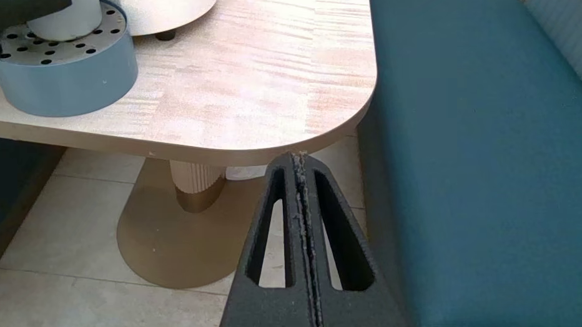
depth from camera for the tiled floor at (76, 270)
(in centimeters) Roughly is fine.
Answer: Approximately 93 cm.
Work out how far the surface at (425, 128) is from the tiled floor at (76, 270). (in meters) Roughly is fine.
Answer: Looks like 0.87 m.
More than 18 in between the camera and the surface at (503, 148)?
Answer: yes
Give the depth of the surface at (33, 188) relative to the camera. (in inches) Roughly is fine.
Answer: Somewhere near 40 in.
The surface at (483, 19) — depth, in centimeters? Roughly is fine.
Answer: About 116 cm.
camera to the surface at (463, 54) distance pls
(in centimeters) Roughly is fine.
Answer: Its depth is about 103 cm.
